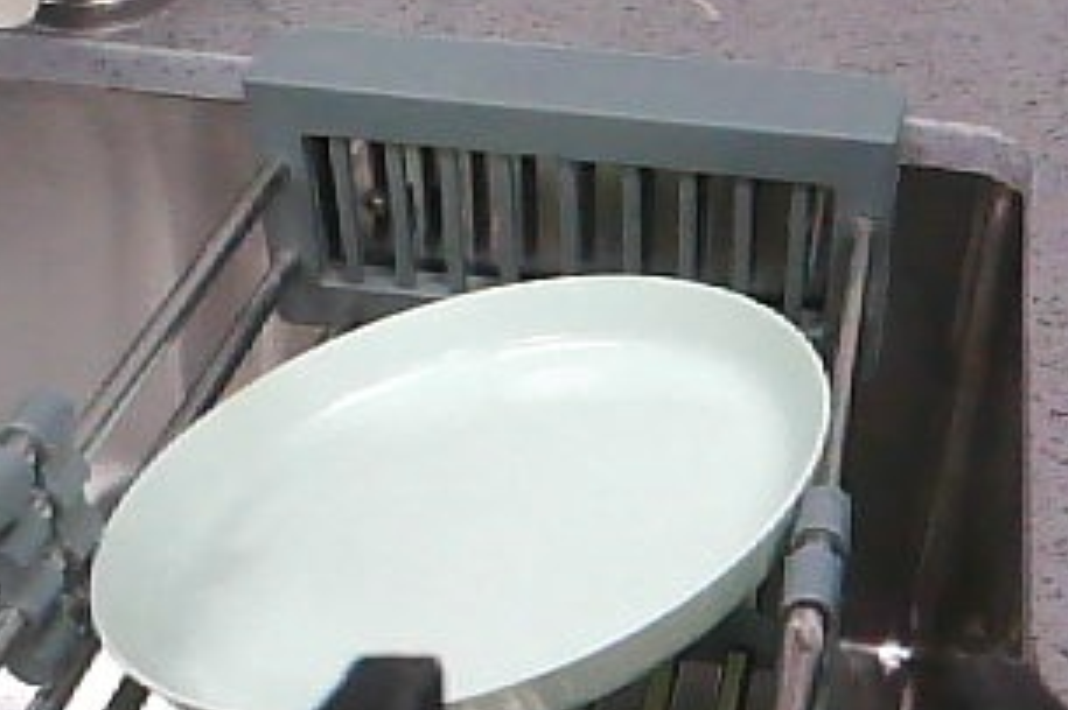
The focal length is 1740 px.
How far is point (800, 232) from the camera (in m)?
0.514
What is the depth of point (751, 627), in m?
0.378
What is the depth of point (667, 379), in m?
0.473
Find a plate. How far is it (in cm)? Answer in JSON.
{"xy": [526, 484], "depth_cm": 44.8}
